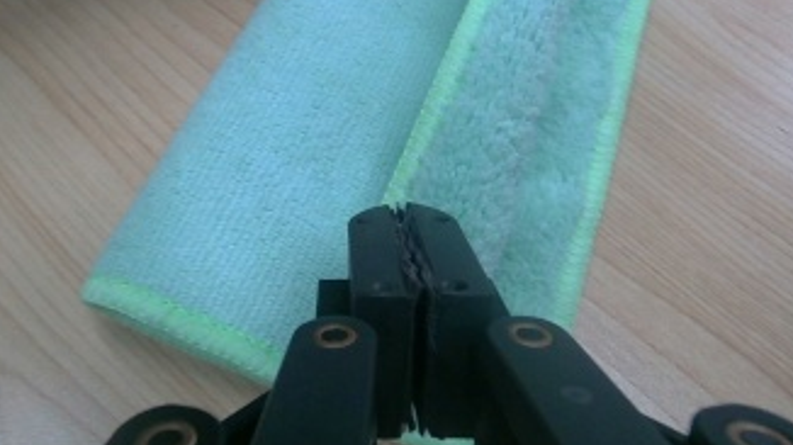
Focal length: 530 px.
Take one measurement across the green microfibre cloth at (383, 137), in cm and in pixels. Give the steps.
True size ≈ 12.2 cm
Edge pixels: (202, 96), (603, 187)
Size in the image = √((603 - 202)² + (187 - 96)²) = 411 px
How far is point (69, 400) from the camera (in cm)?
13.4
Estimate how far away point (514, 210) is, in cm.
13.6
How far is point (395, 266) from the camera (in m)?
0.09
